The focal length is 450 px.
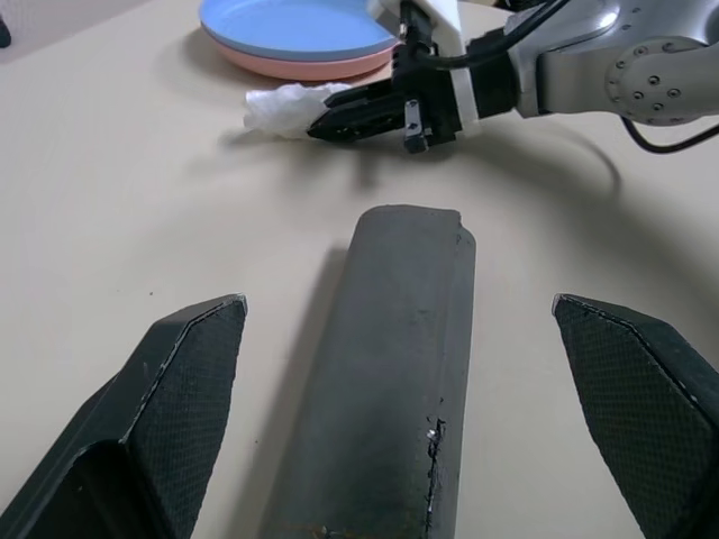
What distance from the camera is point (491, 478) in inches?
6.78

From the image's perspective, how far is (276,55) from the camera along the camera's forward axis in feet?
1.154

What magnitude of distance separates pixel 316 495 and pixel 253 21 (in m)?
0.458

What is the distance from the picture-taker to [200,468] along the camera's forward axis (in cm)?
7.5

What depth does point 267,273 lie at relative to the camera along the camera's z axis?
0.236 metres

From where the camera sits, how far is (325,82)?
1.245 ft

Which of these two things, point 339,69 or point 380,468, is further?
point 339,69

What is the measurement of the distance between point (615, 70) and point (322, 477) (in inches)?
9.97

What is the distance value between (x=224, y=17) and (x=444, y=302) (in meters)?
0.397

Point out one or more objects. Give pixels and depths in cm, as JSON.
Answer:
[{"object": "pink plate", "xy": [294, 66], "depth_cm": 35.8}]

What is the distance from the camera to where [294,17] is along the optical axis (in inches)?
18.22

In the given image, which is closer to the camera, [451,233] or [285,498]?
[285,498]

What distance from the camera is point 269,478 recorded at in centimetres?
16.9

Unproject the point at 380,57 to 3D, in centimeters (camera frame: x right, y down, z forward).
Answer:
(1.8, -18.6, 38.3)

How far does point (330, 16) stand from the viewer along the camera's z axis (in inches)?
18.48

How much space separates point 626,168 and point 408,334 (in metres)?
0.248

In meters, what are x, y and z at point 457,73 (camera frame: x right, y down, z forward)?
(0.059, -0.118, 0.263)

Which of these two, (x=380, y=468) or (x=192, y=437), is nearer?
(x=192, y=437)
